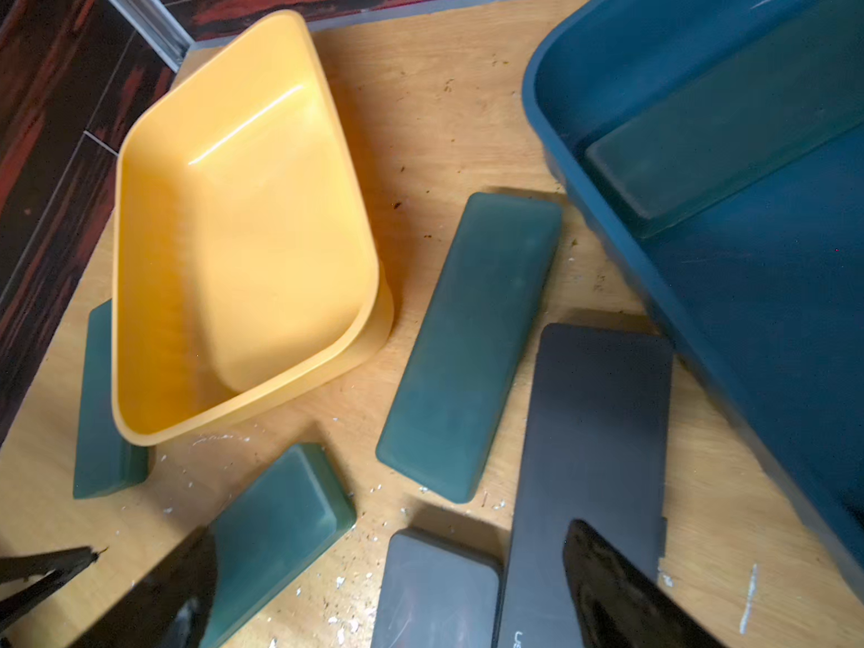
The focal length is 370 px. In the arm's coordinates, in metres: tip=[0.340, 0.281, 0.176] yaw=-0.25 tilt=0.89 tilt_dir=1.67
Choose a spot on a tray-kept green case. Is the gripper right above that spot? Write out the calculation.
Tray-kept green case: pixel (736, 133)
Going straight down, the gripper lands at: (492, 506)
Gap right in the picture ≈ 0.158 m
Gap up in the picture ≈ 0.188 m
Picture right, in the arm's axes = (cos(yaw), sin(yaw)) = (cos(-0.25), sin(-0.25)) = (0.969, -0.247)
Picture up, in the arm's axes = (-sin(yaw), cos(yaw)) = (0.247, 0.969)
Move = gap right × picture right + gap up × picture up = 0.158 × (0.969, -0.247) + 0.188 × (0.247, 0.969) = (0.200, 0.143) m
New position = tip + move = (0.340, 0.281) + (0.200, 0.143) = (0.540, 0.424) m
Distance to move = √(0.200² + 0.143²) = 0.246 m
Lined up (within 0.02 m)? 0.246 ≥ 0.02, so no
